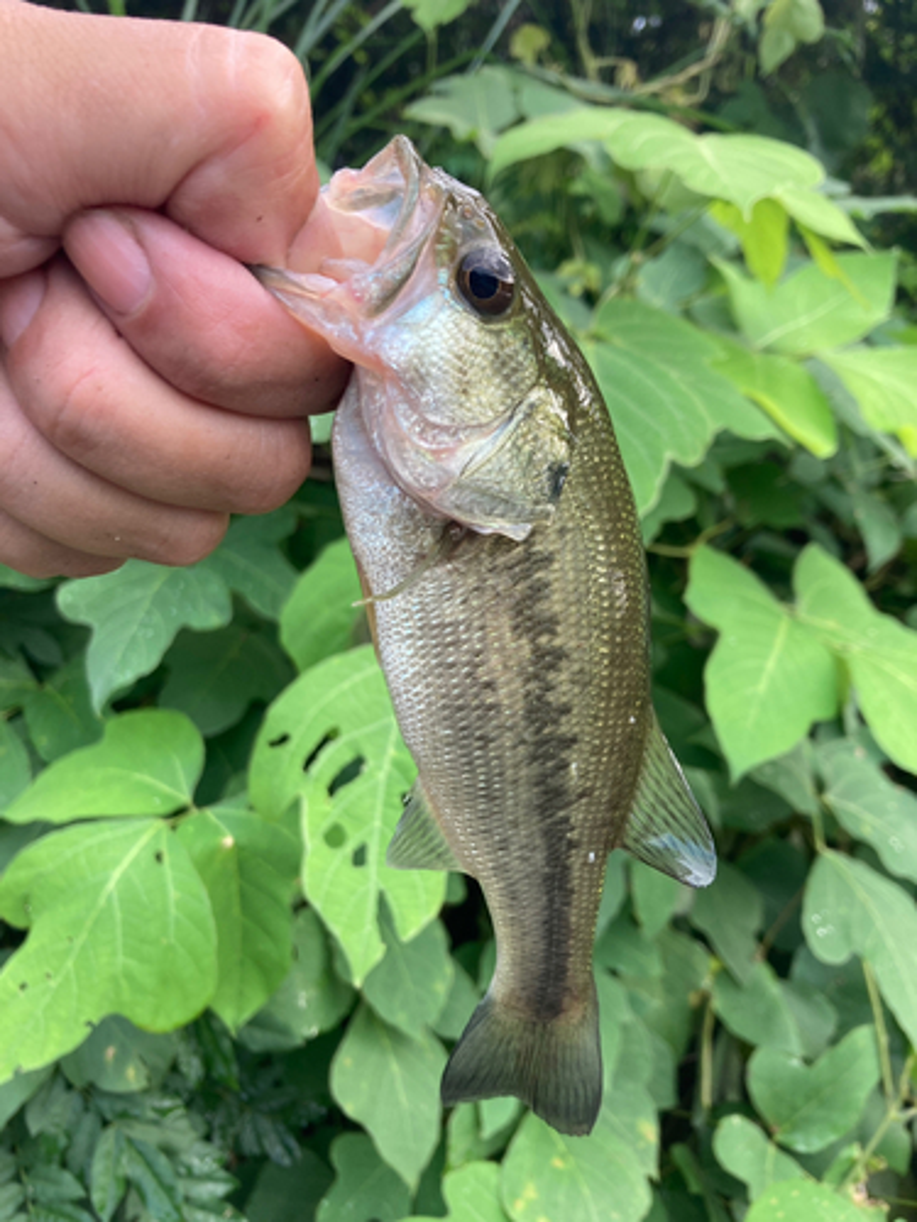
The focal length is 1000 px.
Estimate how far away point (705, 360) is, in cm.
29.2
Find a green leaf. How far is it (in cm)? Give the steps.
Pixel: (346, 800)
Opposite edges: (316, 668), (380, 959)
Size in the image = sqrt((380 - 316)^2 + (959 - 668)^2) = 298 px
Actual size ≈ 7.0 cm
Distance = focal length * actual size / size in the image = 1000 * 7.0 / 298 = 23.5 cm
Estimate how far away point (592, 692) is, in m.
0.170
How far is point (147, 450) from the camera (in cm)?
15.9
